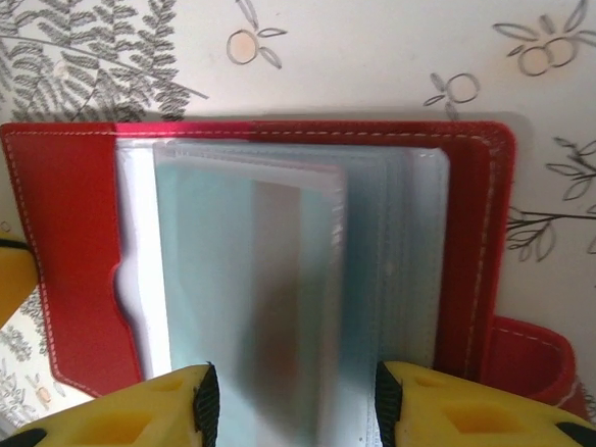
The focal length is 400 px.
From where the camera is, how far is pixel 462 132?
80mm

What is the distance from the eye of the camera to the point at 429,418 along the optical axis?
0.210ft

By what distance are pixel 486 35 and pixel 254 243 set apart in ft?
0.21

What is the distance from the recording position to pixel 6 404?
19.9cm

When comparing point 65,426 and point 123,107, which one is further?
point 123,107

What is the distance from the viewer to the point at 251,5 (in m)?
0.09

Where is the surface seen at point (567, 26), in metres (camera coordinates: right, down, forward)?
(0.047, -0.035, 0.070)

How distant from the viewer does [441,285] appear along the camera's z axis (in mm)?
87

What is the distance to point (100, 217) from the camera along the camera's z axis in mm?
126

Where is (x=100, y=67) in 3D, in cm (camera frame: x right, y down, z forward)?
(-5.9, -4.7, 11.8)

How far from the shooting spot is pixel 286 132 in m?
0.10

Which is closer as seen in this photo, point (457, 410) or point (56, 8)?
point (457, 410)

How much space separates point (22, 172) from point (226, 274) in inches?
3.77

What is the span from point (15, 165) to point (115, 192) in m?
0.05

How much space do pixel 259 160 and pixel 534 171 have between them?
0.184 ft

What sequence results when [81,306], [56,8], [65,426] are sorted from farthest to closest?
[81,306] → [56,8] → [65,426]

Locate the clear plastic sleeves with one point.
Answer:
(250,292)

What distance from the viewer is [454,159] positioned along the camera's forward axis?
0.08m
